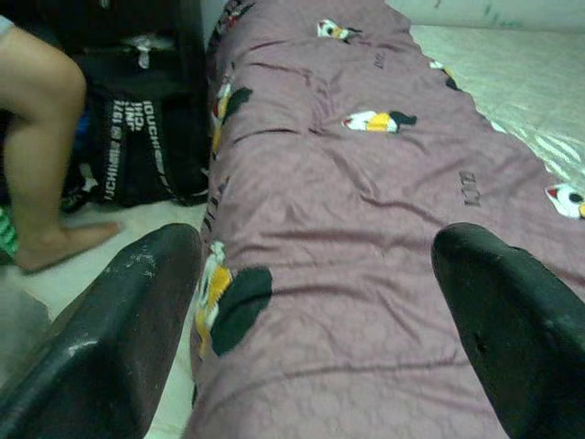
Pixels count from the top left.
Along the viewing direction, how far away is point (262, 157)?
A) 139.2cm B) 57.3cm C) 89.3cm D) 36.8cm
B
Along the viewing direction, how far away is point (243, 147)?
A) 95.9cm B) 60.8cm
B
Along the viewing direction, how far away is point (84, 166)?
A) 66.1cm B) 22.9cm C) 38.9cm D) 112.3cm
D
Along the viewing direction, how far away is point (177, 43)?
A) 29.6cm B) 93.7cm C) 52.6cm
B
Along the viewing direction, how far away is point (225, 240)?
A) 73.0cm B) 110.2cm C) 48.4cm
C
